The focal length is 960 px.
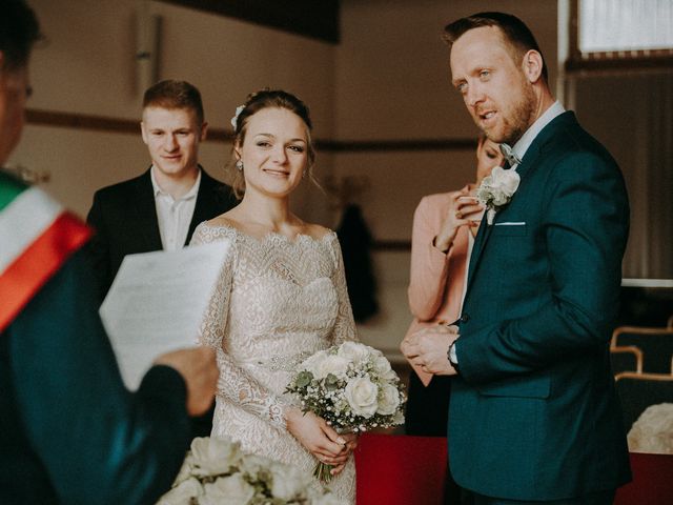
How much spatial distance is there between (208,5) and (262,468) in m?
7.79

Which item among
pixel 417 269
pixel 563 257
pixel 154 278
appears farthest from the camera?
pixel 417 269

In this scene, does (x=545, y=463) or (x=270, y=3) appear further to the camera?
(x=270, y=3)

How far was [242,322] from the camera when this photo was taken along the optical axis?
112 inches

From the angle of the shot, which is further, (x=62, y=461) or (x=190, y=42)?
(x=190, y=42)

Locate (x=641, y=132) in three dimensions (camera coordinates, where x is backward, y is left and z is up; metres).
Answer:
(-10.47, -3.33, 1.31)

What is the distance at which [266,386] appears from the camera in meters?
2.85

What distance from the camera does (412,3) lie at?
37.7 ft

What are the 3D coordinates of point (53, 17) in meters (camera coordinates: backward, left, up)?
(-6.93, 2.05, 1.70)

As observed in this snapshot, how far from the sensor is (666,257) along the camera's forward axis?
10.3 meters

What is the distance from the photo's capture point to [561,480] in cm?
221

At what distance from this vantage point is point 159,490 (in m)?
1.11

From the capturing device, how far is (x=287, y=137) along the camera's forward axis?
3057 millimetres

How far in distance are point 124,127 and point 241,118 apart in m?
4.79

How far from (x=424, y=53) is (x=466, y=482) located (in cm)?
958

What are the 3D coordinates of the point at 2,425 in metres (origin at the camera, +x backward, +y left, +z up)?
(-1.05, 0.37, -0.19)

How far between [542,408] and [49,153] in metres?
5.47

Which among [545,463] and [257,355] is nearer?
[545,463]

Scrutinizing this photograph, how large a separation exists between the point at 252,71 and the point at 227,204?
570 cm

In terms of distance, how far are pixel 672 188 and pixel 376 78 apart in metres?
3.70

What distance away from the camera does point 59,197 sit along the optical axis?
6.98 meters

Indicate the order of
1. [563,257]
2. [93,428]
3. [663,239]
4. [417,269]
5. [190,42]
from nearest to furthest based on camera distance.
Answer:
[93,428] < [563,257] < [417,269] < [190,42] < [663,239]

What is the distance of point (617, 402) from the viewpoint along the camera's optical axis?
240 centimetres
